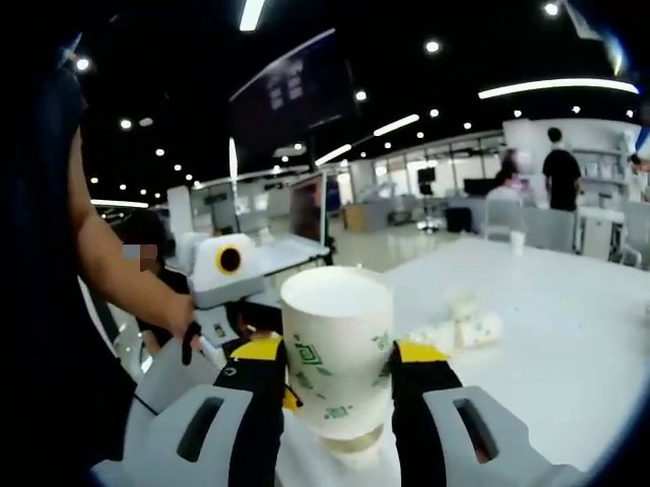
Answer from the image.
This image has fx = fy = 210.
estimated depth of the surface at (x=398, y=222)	5.180 m
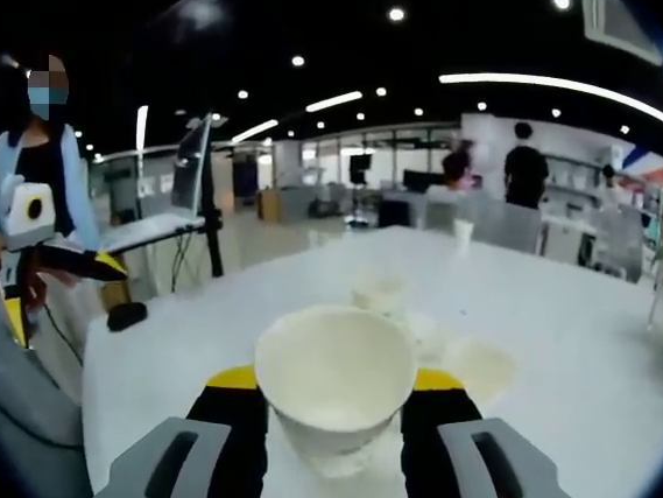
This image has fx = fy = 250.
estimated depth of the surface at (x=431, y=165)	4.900 m
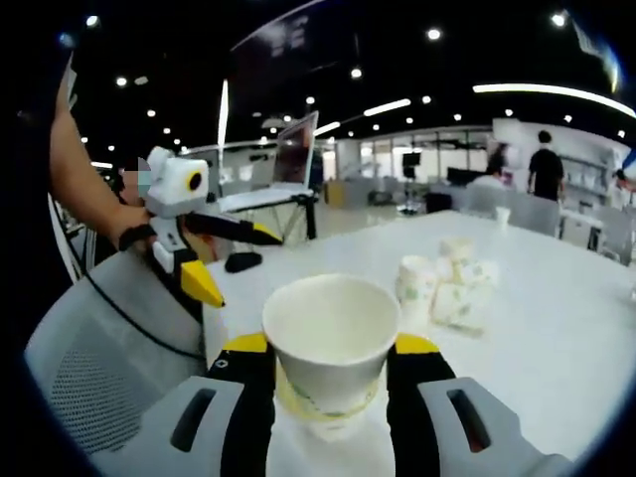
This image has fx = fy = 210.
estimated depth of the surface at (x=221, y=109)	3.582 m
